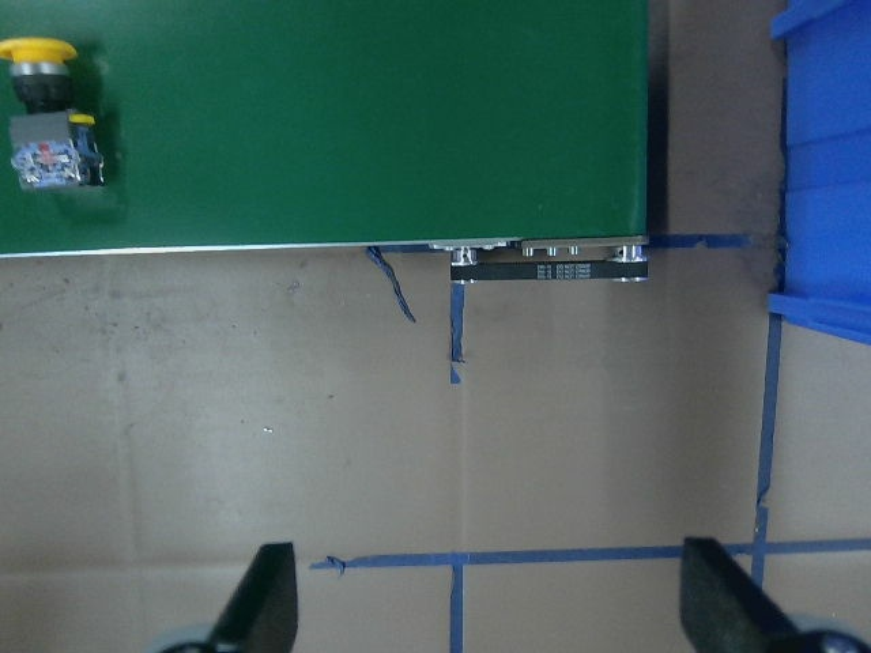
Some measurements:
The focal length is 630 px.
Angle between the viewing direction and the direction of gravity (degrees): 8
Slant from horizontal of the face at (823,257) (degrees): 86
